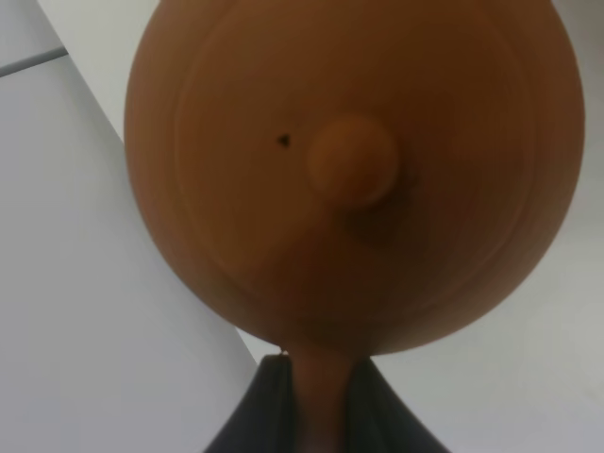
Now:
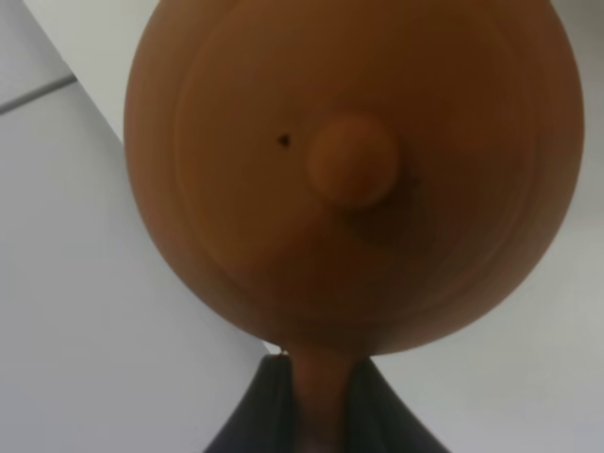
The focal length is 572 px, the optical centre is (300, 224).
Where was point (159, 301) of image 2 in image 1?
[136, 288]
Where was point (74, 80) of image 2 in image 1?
[65, 54]
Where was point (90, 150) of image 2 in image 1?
[77, 128]
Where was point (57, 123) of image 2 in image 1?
[45, 97]
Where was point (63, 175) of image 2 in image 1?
[48, 151]
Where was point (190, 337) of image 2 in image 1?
[165, 326]
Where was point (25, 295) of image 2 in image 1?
[0, 272]
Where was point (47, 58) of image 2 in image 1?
[40, 31]
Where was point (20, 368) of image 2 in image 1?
out of view
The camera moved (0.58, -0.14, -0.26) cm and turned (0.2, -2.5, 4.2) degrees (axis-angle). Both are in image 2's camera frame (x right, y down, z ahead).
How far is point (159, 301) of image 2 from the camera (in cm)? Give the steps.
In image 1: (136, 288)
Lens distortion: small
Without the rotation = (136, 288) rotated by (-0.2, 2.5, -4.2) degrees = (168, 300)
Parallax in x = 168 - 159 = 9 px, too small to triangulate
Estimated depth: about 33.1 cm
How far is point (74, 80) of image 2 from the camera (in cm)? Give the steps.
In image 1: (65, 54)
Lens distortion: small
Without the rotation = (65, 54) rotated by (-0.2, 2.5, -4.2) degrees = (82, 75)
Parallax in x = 82 - 74 = 8 px, too small to triangulate
Estimated depth: about 29.0 cm
